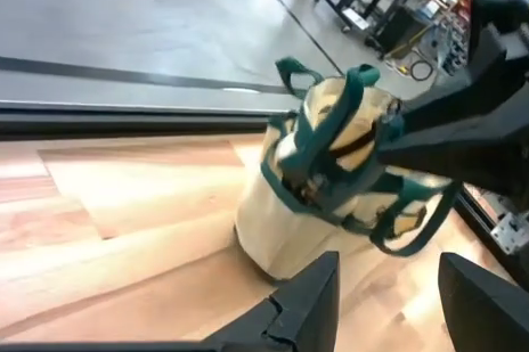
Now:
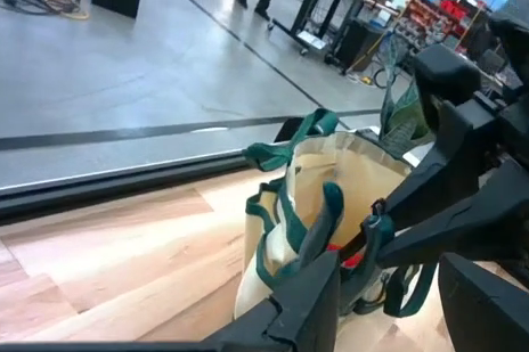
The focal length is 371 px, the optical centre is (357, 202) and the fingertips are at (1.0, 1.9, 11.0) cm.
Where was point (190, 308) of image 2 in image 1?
[209, 256]
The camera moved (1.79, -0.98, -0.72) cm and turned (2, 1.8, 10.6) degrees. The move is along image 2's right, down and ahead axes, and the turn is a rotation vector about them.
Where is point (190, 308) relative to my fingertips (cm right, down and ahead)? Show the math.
Match in image 1: (209, 256)
Lens distortion: small
With the camera's turn undone = (209, 256) rotated by (-2, -1.8, -10.6) degrees = (208, 298)
Disparity in x = 208 - 190 = 18 px
Pixels from centre = 208 - 357 = -149 px
Depth = (focal length × move right - pixels from centre × move ahead) / disparity = (371 × 1.79 - (-149) × (-0.72)) / 18 = (664.09 - 107.28) / 18 = 556.81 / 18 = 30.9 cm
Right of the camera = (x - centre x) × depth / focal length = (190 - 357) × 30.9 / 371 = -13.9 cm
Down from the camera = (y - centre y) × depth / focal length = (308 - 202) × 30.9 / 371 = 8.8 cm
From the fingertips = (right, down, depth) - fingertips = (-13.9, 8.8, 30.9) - (1.0, 1.9, 11.0) = (-14.9, 6.9, 19.9) cm
Between the fingers? no
